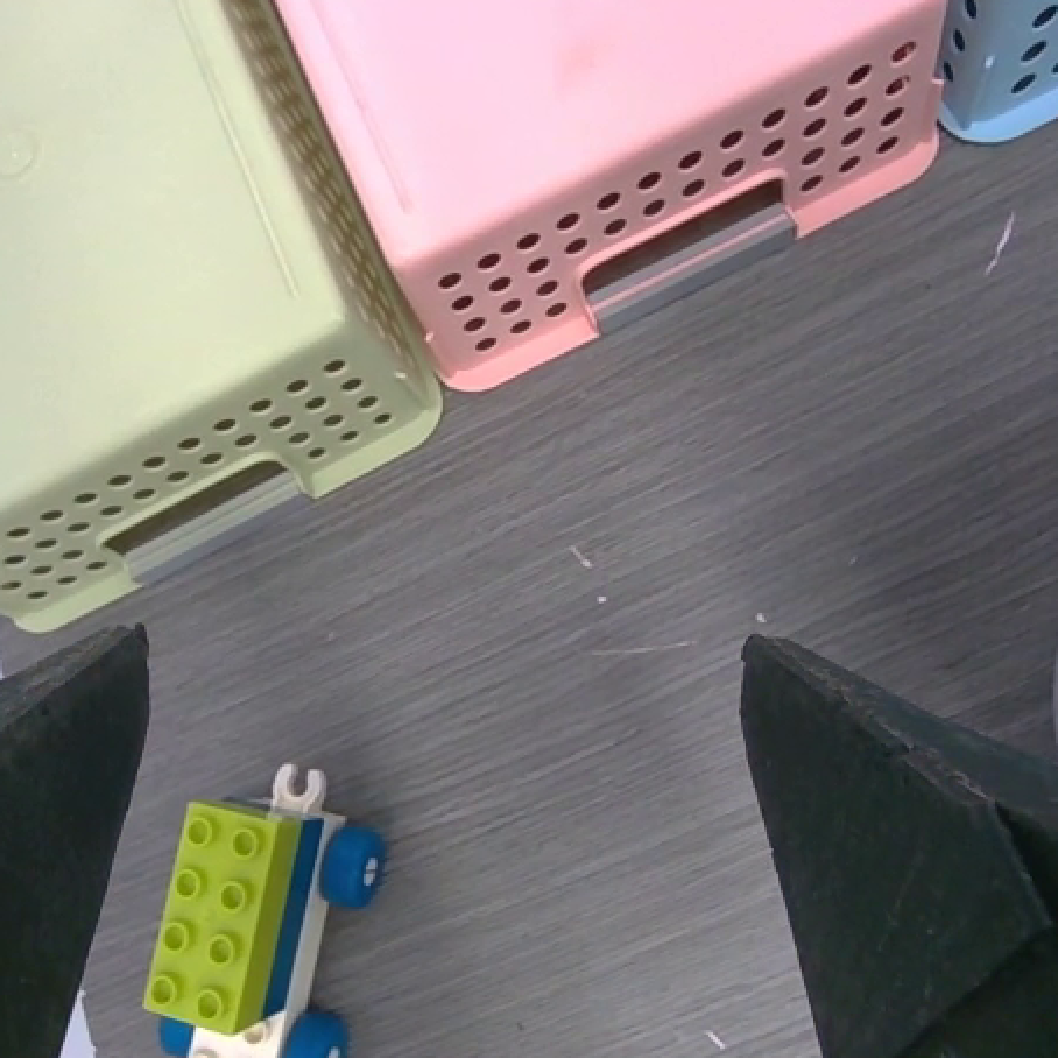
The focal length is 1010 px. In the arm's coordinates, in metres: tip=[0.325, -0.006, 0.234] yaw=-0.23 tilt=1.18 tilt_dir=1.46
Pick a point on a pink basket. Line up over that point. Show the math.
Pink basket: at (572, 108)
Spot straight below the gripper: (625, 760)
Offset right in the image ≈ 0.005 m (measured in the arm's xy plane; from this camera angle, the point appears left of the landing spot)
Offset up in the image ≈ 0.197 m
Image right, in the arm's axes = (cos(yaw), sin(yaw)) = (cos(-0.23), sin(-0.23)) = (0.974, -0.228)
Image up, in the arm's axes = (-sin(yaw), cos(yaw)) = (0.228, 0.974)
Move = offset right * image right + offset up * image up = 0.005 * (0.974, -0.228) + 0.197 * (0.228, 0.974) = (0.050, 0.191) m
New position = tip + move = (0.325, -0.006) + (0.050, 0.191) = (0.375, 0.185) m
Distance to move = sqrt(0.050^2 + 0.191^2) = 0.197 m
Lined up before moving (within 0.02 m)? 0.197 >= 0.02, so no
